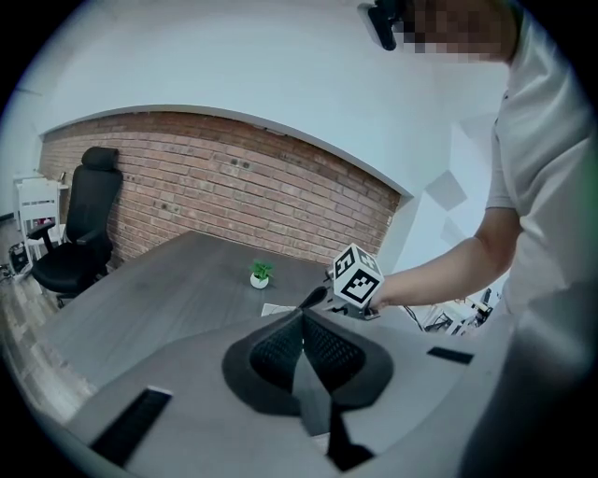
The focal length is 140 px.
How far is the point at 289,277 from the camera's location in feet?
2.051

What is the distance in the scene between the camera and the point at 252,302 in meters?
0.403

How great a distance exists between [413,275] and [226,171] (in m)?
0.915

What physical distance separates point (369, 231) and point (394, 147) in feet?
1.918

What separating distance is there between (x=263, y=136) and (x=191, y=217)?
64.2cm

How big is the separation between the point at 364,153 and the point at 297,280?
0.756 metres

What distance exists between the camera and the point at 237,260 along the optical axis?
2.040 ft

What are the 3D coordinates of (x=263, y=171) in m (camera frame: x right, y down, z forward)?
(-0.201, -0.382, 0.741)

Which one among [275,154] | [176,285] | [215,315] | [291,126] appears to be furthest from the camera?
[275,154]

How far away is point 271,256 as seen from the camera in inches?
31.44

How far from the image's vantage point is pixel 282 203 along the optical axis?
80.7 centimetres

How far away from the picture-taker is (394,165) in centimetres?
70.7

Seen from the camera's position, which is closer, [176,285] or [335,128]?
[176,285]

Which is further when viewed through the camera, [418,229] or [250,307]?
[418,229]

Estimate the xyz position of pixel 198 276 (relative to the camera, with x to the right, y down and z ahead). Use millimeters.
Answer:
(-339, 129, 411)

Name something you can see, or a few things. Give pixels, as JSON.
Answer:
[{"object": "black office chair", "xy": [81, 227]}]

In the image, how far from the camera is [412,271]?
229mm

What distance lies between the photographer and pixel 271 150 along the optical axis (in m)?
0.716
